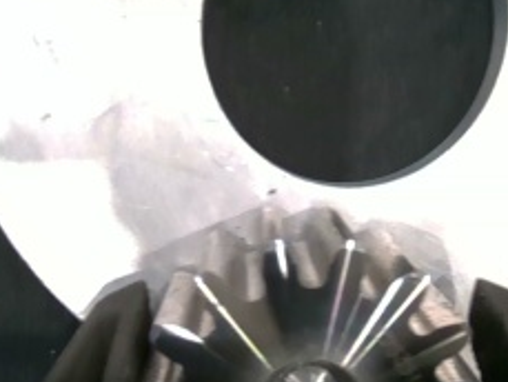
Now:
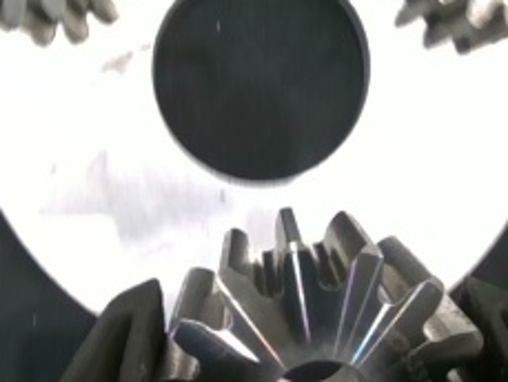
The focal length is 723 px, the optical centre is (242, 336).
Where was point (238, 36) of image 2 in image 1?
out of view
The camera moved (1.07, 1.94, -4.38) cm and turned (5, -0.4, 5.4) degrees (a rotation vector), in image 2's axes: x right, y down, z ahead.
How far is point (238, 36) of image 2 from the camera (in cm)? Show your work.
Same point in image 1: out of view, so can't triangulate
Depth ≈ 17.0 cm
